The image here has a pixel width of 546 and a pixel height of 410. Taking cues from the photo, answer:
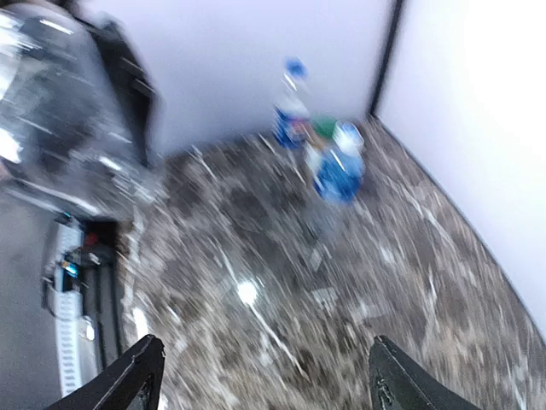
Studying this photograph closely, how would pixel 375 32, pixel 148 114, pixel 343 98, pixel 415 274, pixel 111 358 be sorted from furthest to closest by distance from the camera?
pixel 343 98
pixel 375 32
pixel 415 274
pixel 111 358
pixel 148 114

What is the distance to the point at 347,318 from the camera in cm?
42.2

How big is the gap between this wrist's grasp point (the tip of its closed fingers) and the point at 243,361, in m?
0.329

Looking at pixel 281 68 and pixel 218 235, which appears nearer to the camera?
pixel 218 235

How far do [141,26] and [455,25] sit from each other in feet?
2.157

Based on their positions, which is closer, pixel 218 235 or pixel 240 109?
pixel 218 235

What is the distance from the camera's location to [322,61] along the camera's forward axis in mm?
652

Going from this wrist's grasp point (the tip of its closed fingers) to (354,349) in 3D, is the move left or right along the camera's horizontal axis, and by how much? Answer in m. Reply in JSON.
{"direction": "right", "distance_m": 0.133}

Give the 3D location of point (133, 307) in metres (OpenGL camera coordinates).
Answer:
(-0.209, -0.161, -0.414)

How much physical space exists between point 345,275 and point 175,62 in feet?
1.743

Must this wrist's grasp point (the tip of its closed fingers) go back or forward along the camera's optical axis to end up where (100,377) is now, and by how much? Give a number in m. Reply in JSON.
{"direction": "back", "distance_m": 0.032}

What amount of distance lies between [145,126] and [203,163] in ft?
1.590

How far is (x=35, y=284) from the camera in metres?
0.413

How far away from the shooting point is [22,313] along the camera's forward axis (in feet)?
1.224

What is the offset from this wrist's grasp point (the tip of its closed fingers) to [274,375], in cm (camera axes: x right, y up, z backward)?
(1.2, -18.5, -27.0)

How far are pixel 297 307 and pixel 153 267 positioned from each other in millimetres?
247

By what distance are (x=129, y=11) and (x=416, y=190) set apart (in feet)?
2.343

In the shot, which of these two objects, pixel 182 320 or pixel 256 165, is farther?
pixel 256 165

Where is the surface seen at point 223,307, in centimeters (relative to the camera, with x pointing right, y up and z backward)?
(-6.5, -15.5, -42.8)

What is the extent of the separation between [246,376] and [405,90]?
0.748 metres

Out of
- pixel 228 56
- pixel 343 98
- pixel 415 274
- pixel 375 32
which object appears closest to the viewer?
pixel 415 274

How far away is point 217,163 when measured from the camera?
638 millimetres

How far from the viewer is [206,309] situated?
1.388 ft

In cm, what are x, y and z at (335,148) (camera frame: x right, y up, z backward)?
(10.1, 8.2, -40.4)

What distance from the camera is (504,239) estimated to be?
47.7 cm

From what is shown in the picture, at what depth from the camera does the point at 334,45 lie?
24.72 inches

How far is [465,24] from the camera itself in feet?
1.426
